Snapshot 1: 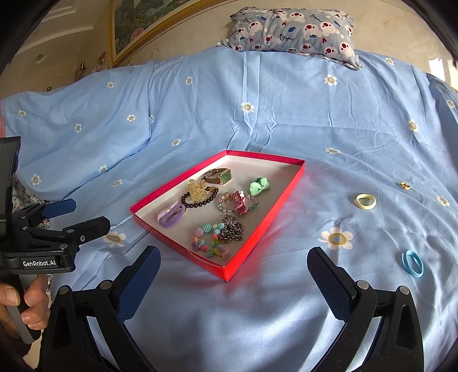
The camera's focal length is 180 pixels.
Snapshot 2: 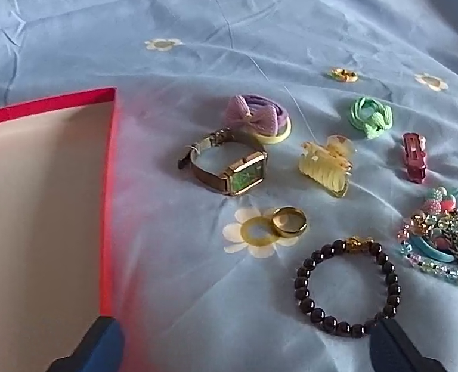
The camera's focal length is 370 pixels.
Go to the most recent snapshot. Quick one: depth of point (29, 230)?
It's 22.8 cm away.
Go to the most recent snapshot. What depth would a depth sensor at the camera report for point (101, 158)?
28.3 cm.
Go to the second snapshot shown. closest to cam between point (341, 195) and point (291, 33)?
It's point (341, 195).
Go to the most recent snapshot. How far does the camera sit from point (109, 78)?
Estimated at 35.8 cm.
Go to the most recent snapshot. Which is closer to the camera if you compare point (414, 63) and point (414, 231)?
Looks like point (414, 231).
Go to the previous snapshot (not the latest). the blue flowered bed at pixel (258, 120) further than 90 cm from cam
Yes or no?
no
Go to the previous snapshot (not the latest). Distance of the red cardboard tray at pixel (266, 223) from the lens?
The red cardboard tray at pixel (266, 223) sits about 21.6 cm away.
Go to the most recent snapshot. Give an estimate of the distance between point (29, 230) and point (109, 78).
Around 19.2 cm, point to point.
